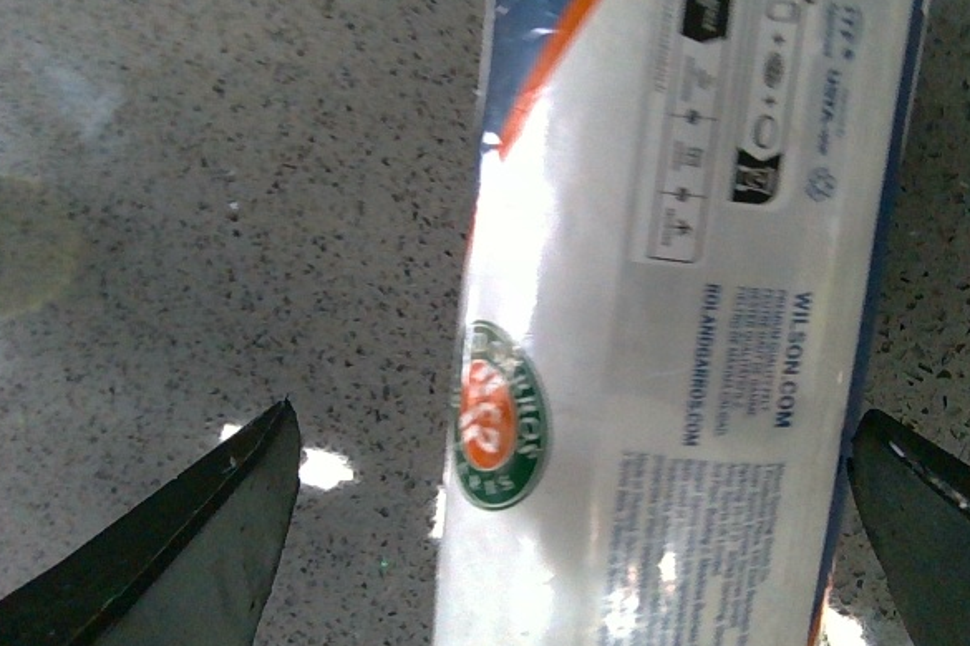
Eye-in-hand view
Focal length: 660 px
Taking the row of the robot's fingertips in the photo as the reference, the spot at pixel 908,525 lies below it.
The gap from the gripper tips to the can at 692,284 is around 3.2 centimeters.
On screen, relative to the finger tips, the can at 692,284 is higher.
